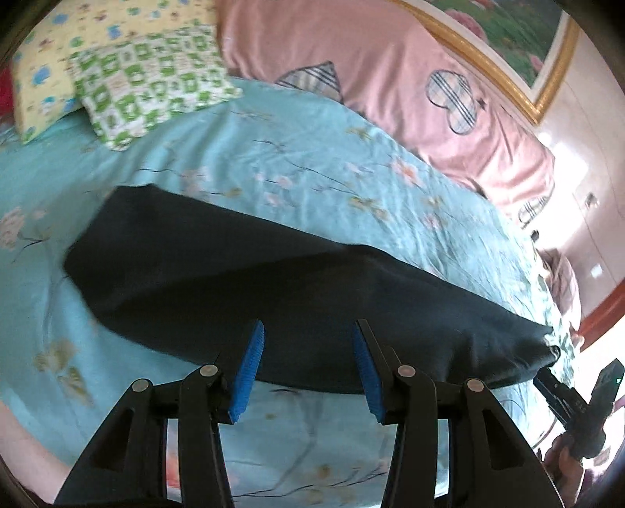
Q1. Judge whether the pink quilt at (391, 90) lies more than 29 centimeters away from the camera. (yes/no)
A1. yes

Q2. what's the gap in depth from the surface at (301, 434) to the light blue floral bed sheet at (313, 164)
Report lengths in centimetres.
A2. Relative to the surface at (301, 434), the light blue floral bed sheet at (313, 164) is further back by 23.0 centimeters.

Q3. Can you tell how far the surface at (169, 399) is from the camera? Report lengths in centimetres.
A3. The distance from the camera to the surface at (169, 399) is 6.3 centimeters.

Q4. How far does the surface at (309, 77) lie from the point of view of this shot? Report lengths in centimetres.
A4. The surface at (309, 77) appears at a camera distance of 47.1 centimeters.

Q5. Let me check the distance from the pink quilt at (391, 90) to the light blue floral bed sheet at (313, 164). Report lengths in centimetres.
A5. Taking depth into account, the pink quilt at (391, 90) and the light blue floral bed sheet at (313, 164) are 34.5 centimeters apart.

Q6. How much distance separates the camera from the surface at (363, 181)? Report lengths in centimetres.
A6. In this image, the depth of the surface at (363, 181) is roughly 40.6 centimeters.

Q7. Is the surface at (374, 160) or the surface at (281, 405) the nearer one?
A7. The surface at (374, 160) and the surface at (281, 405) differ in depth, and the closer of them is the surface at (281, 405).

